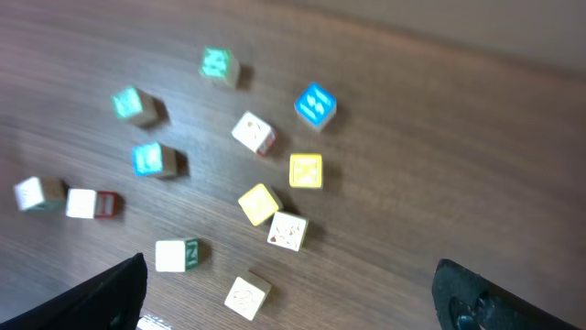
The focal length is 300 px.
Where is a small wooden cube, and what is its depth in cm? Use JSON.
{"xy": [251, 288], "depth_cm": 27.8}
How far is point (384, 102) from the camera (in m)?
0.31
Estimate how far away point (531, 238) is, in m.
0.28
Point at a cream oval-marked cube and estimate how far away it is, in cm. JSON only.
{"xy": [287, 230], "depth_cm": 28.0}
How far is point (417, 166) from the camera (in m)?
0.30
